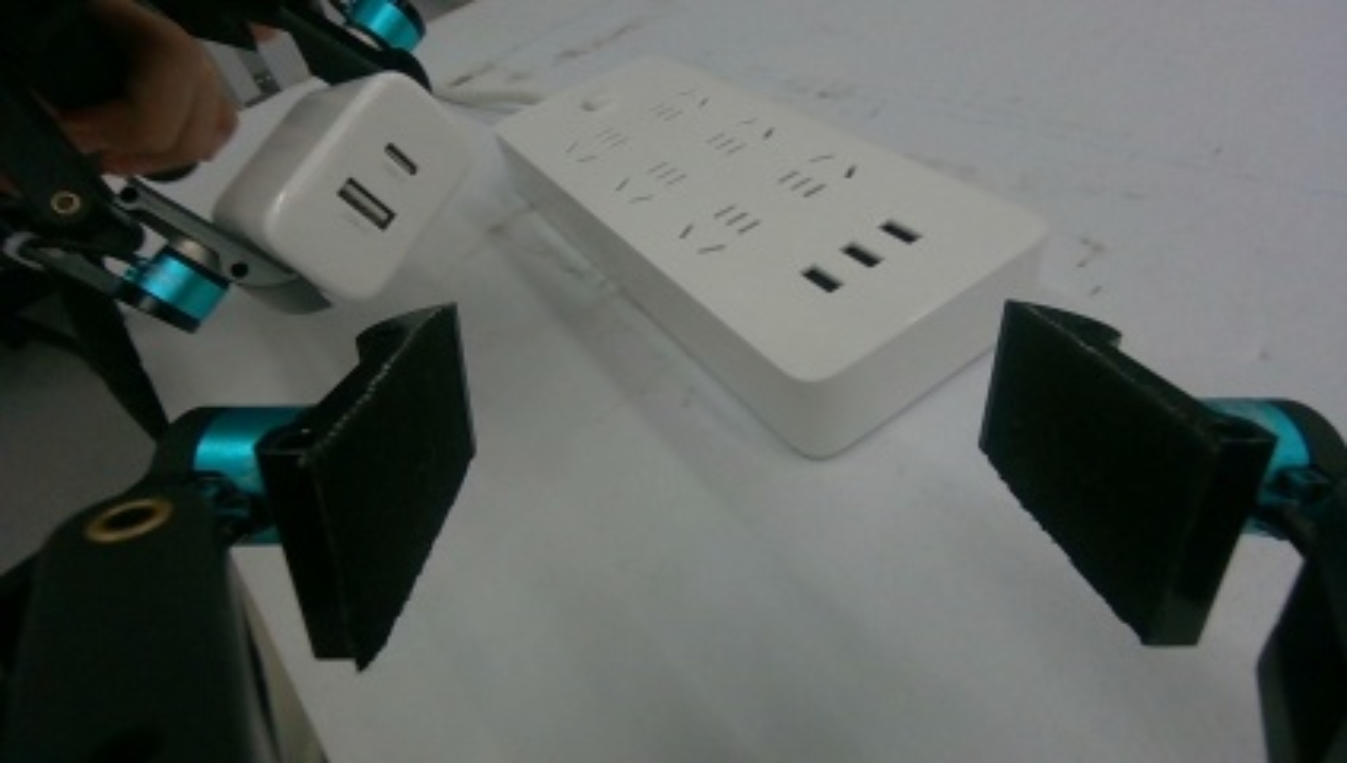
**From the camera's view, which side of the white charger plug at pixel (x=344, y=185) should I push, right or left, to slide it away from the power strip?
A: left B: right**
B: right

**Which of the power strip or the white charger plug would a compact lightbox less easily hold for photographing?
A: the power strip B: the white charger plug**
A: the power strip

**If the wrist turned the camera toward the white charger plug, would it be turning right or left?
A: right B: left**
B: left

**Which item needs a wide doorway for the arm to carry it through, the white charger plug or the power strip?
A: the white charger plug B: the power strip**
B: the power strip

